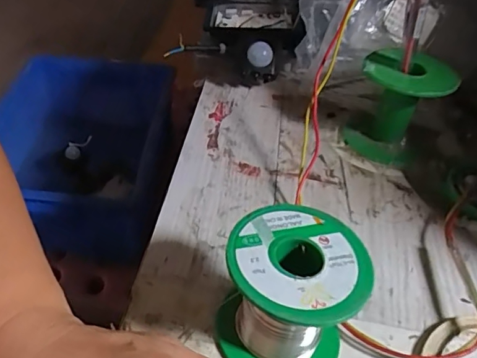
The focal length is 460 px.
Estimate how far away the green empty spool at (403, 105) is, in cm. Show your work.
Endpoints: (429, 55), (356, 153)
Real size: about 9.9 cm
Size in the image = sqrt((429 - 356)^2 + (153 - 55)^2) = 122 px
Distance = focal length * real size / size in the image = 460 * 9.9 / 122 = 37.3 cm
